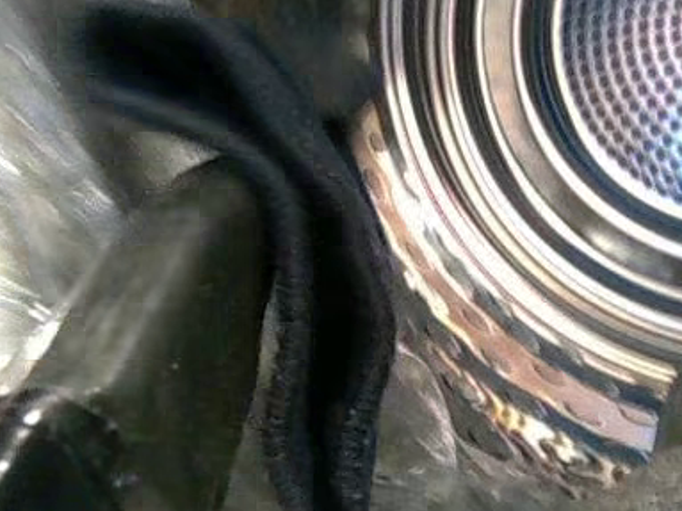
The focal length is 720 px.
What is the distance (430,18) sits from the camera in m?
0.53

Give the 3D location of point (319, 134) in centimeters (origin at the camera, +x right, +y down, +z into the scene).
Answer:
(-0.3, -1.5, 9.1)

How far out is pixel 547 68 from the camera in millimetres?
539

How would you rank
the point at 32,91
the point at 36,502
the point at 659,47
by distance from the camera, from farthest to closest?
the point at 659,47 → the point at 32,91 → the point at 36,502

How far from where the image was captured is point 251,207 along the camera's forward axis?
0.08 metres

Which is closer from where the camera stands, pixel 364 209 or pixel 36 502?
pixel 36 502

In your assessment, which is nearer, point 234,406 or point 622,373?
point 234,406

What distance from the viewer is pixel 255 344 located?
0.09 m

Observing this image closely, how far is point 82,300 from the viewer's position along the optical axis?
0.212 ft

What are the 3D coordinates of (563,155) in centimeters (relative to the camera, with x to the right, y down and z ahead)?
(17.5, -7.9, 54.6)

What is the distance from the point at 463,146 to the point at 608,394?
0.23m

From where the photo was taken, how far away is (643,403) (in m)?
0.54

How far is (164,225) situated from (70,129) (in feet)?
0.15

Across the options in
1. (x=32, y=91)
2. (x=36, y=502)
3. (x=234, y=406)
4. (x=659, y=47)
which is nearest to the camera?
(x=36, y=502)

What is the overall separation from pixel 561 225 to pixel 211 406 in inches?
19.95

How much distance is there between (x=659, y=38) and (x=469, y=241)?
0.21 meters

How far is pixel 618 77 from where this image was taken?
1.723 ft

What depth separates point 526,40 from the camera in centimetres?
53.8

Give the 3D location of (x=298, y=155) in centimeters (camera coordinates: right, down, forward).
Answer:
(-0.5, -1.2, 8.7)

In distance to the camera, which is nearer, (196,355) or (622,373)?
(196,355)

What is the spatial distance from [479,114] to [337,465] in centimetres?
48.6

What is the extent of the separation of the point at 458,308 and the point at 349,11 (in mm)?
237

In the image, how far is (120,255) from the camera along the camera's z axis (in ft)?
0.22
